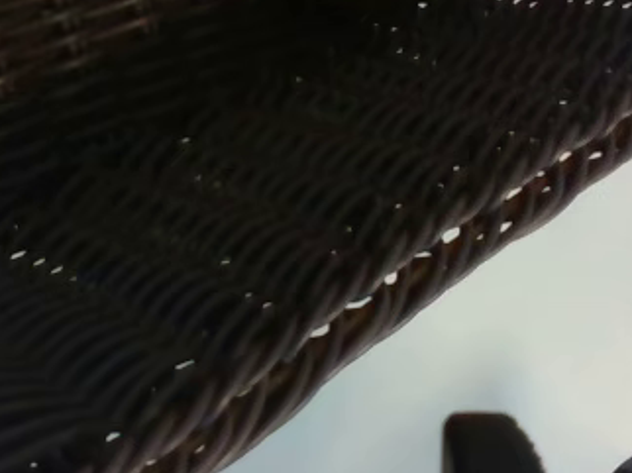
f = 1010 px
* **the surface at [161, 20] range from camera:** 217 millimeters
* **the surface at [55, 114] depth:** 204 millimeters
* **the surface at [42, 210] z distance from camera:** 199 millimeters
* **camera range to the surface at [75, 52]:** 204 millimeters
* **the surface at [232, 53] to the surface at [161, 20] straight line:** 20 millimeters
